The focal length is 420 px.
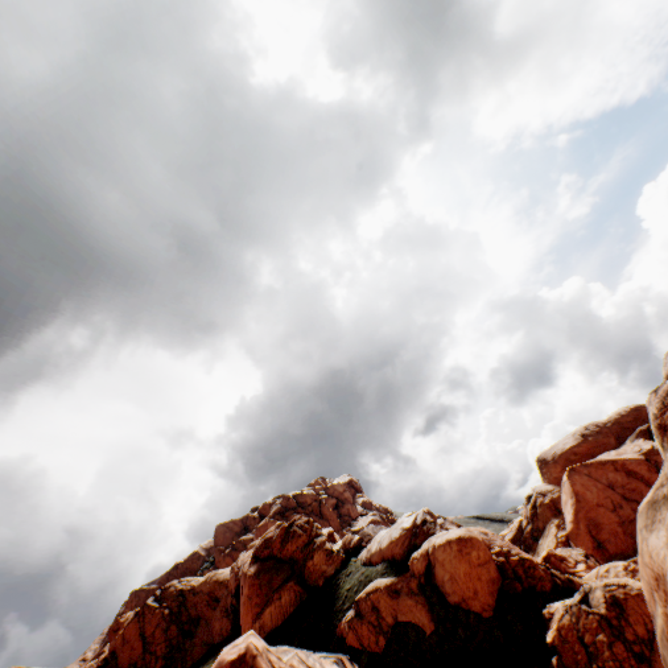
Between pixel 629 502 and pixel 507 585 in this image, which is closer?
pixel 507 585

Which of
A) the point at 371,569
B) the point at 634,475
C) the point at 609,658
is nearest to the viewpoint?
the point at 609,658

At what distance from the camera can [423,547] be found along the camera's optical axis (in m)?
34.8

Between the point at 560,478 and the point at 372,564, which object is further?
the point at 560,478

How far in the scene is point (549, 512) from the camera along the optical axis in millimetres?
65937

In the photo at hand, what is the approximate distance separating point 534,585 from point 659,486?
74.4ft

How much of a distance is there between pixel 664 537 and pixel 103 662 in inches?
2883

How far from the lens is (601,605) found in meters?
23.6

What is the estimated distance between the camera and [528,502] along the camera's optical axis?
71649 millimetres

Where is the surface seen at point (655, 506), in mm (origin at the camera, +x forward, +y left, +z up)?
(11246, -8273, -4402)

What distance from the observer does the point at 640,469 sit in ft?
185

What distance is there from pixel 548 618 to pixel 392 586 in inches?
459

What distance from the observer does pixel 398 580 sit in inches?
1357

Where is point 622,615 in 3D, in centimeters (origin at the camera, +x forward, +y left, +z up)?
(2287, -1495, -1456)

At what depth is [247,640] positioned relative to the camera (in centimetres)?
1394

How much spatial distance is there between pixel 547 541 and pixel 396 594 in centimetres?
4103

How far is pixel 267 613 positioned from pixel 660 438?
44.0 metres

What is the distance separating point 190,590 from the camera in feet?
198

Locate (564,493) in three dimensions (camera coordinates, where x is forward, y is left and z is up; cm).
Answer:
(5821, -3081, -2113)

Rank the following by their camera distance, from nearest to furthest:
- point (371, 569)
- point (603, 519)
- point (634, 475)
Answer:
point (371, 569)
point (603, 519)
point (634, 475)

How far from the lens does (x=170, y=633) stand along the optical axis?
54.9 meters

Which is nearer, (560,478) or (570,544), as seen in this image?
(570,544)

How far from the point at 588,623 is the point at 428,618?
11086 mm
